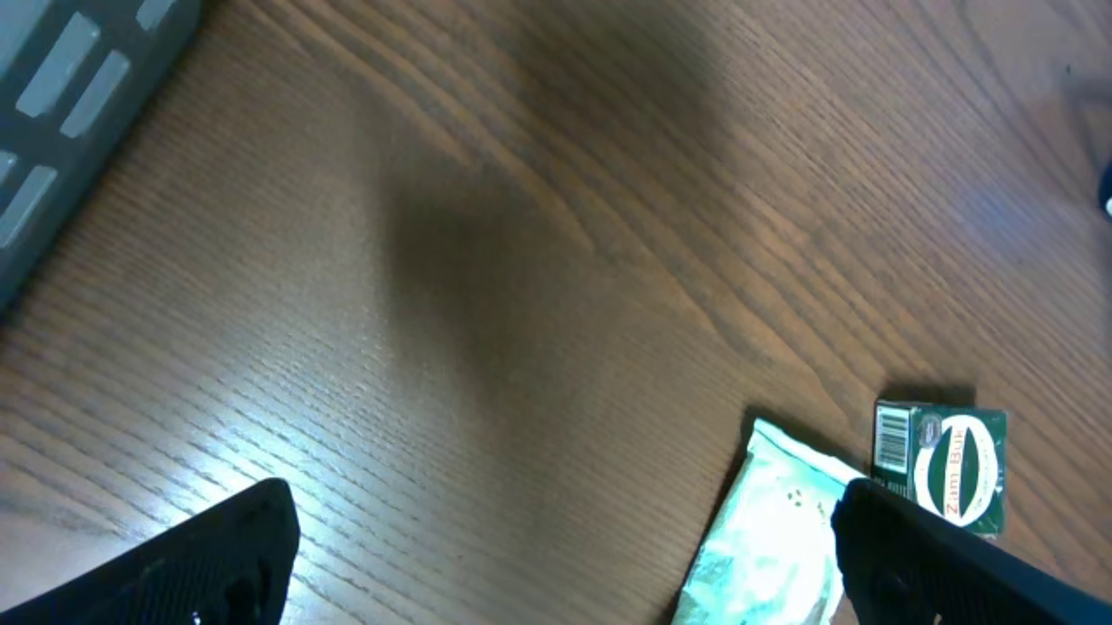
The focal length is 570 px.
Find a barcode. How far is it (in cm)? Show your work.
Position in the image: (890, 417)
Endpoints: (890, 469), (893, 410)
Size in the image = √((893 - 890)² + (469 - 410)²) = 59 px
Real size ≈ 2.9 cm
Depth = focal length × real size / size in the image = 570 × 2.9 / 59 = 28.0 cm
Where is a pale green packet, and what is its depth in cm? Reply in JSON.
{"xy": [767, 578], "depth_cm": 23.9}
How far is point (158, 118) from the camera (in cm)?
20.1
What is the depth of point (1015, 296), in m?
0.317
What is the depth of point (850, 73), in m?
0.285
